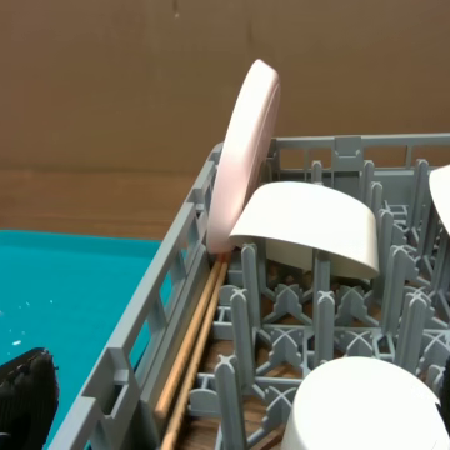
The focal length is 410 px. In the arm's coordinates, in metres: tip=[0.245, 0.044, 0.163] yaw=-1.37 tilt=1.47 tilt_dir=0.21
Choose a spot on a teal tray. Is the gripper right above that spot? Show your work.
Teal tray: pixel (19, 291)
Where the gripper would land: below the image
Offset right in the image ≈ -0.247 m
Offset up in the image ≈ 0.252 m
Image right, in the arm's axes = (cos(yaw), sin(yaw)) = (cos(-1.37), sin(-1.37)) = (0.199, -0.980)
Image up, in the arm's axes = (-sin(yaw), cos(yaw)) = (0.980, 0.199)
Move = offset right · image right + offset up · image up = -0.247 · (0.199, -0.980) + 0.252 · (0.980, 0.199) = (0.198, 0.292) m
New position = tip + move = (0.245, 0.044) + (0.198, 0.292) = (0.443, 0.336) m
Length of the move = √(0.198² + 0.292²) = 0.353 m
Lined up (within 0.02 m)? 0.353 ≥ 0.02, so no
